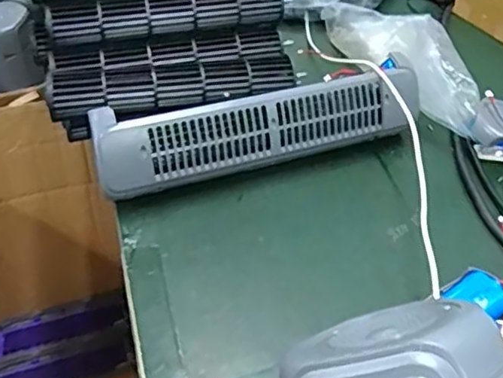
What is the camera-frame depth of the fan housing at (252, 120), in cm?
54.0
